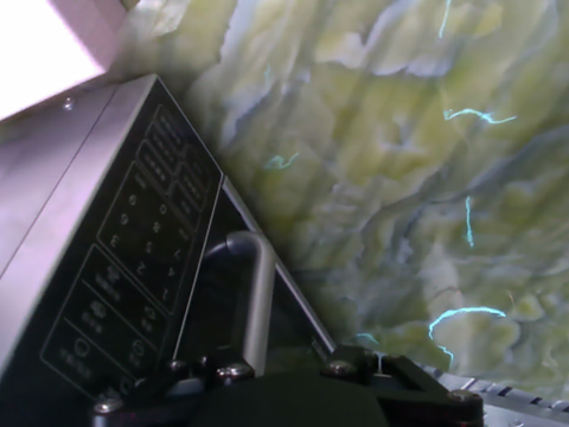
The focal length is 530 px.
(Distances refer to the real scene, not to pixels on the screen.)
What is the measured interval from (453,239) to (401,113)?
0.404 feet

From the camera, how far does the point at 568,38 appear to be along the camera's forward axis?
29.9 centimetres

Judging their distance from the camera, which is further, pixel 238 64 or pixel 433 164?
pixel 433 164

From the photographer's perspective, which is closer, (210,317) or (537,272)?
(210,317)

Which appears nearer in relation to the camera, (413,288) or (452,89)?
(452,89)

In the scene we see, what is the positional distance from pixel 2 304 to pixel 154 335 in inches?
2.65

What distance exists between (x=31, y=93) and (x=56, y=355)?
13.8 cm

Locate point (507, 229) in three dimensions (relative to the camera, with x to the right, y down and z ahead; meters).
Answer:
(0.169, 0.012, 0.400)

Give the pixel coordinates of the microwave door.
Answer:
[281, 301]

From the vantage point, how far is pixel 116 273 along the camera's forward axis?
0.746ft

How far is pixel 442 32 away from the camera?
0.30 m

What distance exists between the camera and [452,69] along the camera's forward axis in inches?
12.50

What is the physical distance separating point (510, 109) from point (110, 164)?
24.0cm

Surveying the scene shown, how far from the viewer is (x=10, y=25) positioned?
0.24 m

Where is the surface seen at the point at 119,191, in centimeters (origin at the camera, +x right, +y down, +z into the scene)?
(-7.4, -1.0, 24.3)

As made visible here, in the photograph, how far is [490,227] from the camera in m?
0.40

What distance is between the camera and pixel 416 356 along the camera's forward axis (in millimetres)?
521

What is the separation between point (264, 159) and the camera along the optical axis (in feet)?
1.23
